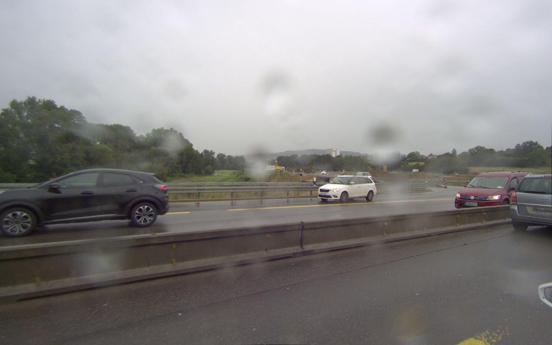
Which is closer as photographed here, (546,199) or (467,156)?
(546,199)

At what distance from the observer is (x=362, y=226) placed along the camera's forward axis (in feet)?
19.8

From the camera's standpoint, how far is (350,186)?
16.2 metres

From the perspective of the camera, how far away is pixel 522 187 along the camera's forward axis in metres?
7.23

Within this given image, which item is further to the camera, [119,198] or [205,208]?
[205,208]

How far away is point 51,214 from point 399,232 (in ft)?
26.9

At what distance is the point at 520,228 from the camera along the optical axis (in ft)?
24.0

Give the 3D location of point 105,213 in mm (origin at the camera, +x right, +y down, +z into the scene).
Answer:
(-4404, 961, 7210)

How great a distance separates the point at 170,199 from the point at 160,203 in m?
0.31

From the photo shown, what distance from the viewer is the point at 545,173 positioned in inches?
279

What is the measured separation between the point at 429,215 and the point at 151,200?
24.0ft

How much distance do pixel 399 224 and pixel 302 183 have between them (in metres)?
12.7

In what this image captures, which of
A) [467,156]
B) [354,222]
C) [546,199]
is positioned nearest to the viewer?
[354,222]

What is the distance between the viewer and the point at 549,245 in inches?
265

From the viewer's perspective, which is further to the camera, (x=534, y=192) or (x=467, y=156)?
(x=467, y=156)

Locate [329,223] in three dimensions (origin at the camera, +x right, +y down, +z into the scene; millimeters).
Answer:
(989, 914, 5470)

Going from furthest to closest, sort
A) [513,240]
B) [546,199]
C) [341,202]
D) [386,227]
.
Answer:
1. [341,202]
2. [513,240]
3. [546,199]
4. [386,227]

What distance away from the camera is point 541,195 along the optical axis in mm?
6981

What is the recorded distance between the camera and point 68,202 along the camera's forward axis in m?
6.78

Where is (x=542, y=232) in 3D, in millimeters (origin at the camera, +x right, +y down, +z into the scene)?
(6411, 1347, 6857)

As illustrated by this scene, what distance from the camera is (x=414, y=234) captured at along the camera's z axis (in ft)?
23.2

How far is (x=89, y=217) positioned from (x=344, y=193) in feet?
40.0

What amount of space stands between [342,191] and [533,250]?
9382 mm
